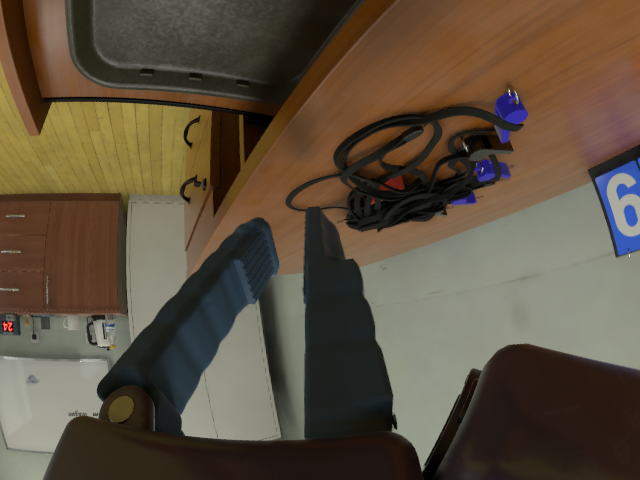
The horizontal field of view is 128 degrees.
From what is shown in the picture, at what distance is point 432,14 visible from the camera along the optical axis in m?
0.098

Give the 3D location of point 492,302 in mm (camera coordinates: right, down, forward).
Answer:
(466, 169, 664)

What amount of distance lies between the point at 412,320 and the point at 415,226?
532 mm

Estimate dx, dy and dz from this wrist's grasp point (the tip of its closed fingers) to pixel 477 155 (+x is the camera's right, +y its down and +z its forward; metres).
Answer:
(0.144, -0.068, 0.021)

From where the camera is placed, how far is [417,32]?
0.360 feet

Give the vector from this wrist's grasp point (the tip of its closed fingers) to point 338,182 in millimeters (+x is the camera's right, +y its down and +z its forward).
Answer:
(26, -51, 86)

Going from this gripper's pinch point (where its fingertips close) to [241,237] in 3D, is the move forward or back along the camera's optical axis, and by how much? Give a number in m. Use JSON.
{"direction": "back", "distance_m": 0.034}

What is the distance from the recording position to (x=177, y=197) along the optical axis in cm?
183.2

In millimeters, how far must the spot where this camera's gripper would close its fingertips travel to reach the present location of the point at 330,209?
166

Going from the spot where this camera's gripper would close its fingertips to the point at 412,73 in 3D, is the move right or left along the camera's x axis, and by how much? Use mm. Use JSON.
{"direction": "right", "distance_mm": 61}

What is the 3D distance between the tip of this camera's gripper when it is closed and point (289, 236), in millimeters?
260

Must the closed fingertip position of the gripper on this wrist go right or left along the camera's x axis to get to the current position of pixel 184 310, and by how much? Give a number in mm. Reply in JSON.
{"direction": "left", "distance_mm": 48}

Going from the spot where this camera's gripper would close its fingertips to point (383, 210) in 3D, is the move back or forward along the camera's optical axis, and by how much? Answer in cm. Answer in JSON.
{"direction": "forward", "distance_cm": 10.2}

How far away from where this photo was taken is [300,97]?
0.163 metres

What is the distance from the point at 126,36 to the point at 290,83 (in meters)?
0.176

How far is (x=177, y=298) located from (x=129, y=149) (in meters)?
1.512

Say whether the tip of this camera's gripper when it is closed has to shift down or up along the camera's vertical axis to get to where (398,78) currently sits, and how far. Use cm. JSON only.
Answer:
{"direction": "up", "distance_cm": 8.8}

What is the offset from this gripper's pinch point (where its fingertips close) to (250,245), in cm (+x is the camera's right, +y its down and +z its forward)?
(-3.0, 0.9, -4.0)

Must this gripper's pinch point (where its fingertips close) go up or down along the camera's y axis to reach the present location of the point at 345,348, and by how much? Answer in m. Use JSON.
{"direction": "down", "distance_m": 0.036}

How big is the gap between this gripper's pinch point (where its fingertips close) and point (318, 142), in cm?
6.8
